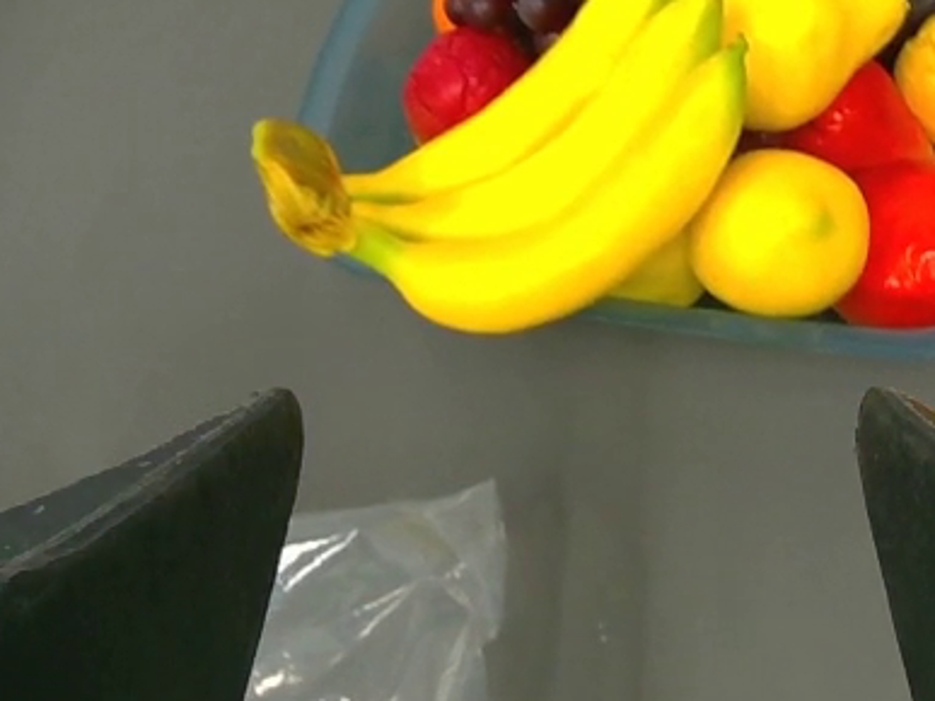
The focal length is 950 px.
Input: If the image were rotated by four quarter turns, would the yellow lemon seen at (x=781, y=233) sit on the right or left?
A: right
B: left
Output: A
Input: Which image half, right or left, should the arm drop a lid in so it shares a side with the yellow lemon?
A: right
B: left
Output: A
